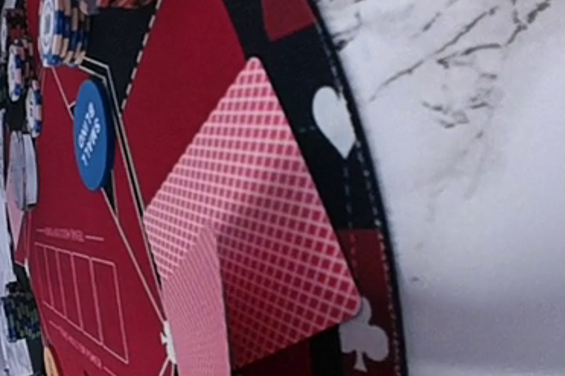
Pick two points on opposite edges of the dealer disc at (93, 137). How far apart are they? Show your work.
Physical span ~ 4.6 cm
Opposite edges: (89, 79), (98, 187)
Span in the image = sqrt((98 - 89)**2 + (187 - 79)**2) = 108 px
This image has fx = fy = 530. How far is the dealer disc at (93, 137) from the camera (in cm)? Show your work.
Depth = focal length * physical span / span in the image = 530 * 4.6 / 108 = 22.6 cm
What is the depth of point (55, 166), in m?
0.298
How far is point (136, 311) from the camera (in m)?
0.206
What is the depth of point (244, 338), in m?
0.137
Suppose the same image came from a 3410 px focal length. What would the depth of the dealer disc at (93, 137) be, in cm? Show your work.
Depth = focal length * physical span / span in the image = 3410 * 4.6 / 108 = 145.2 cm
